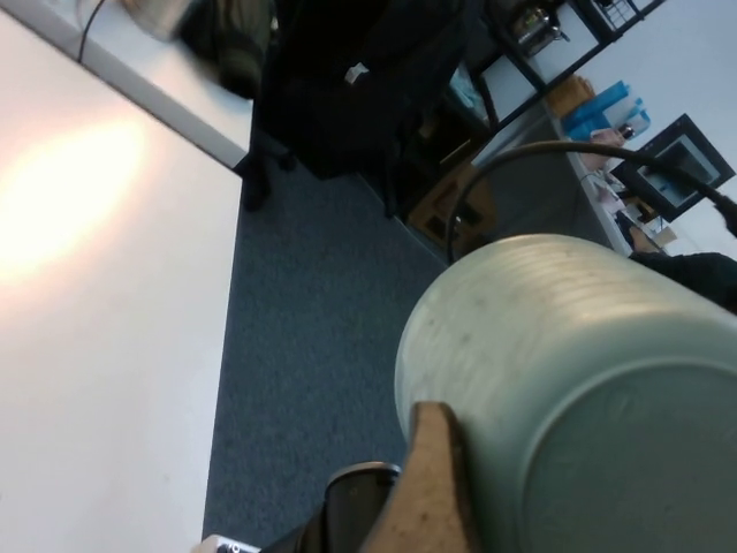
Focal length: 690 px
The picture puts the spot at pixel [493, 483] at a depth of 4 inches.
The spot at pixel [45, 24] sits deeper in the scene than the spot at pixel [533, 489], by 28 inches.
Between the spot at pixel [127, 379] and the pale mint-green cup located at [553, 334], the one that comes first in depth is the pale mint-green cup located at [553, 334].
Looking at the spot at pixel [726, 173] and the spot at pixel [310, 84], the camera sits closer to the spot at pixel [310, 84].
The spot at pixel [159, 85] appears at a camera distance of 35 inches.
